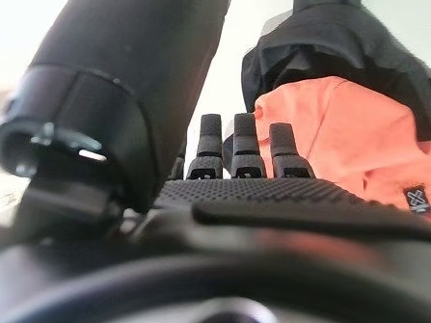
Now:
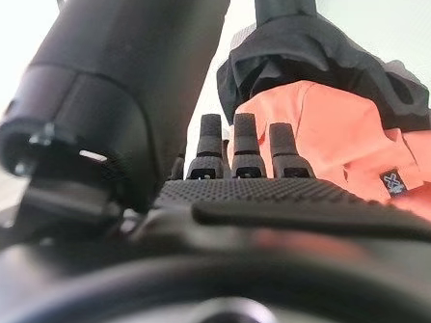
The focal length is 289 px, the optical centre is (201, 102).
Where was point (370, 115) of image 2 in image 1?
[403, 123]
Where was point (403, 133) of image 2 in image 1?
out of view
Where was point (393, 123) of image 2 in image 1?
[429, 136]
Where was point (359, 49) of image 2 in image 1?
[401, 49]
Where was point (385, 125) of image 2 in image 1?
[419, 137]
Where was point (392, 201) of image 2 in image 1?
hidden
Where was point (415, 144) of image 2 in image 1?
out of view
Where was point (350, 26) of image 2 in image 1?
[396, 23]
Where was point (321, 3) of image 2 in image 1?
out of view
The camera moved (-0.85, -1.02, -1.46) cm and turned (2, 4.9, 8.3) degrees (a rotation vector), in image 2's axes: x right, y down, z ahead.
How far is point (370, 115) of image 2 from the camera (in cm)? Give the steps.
In image 1: (403, 123)
Lens distortion: small
With the camera's turn undone = (403, 123) rotated by (-2, -4.9, -8.3) degrees = (370, 106)
Parallax in y = 106 - 115 = -9 px, too small to triangulate
Estimated depth ~ 29.2 cm
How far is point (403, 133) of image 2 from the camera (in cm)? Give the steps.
In image 1: out of view, so can't triangulate
Estimated depth ~ 29.6 cm
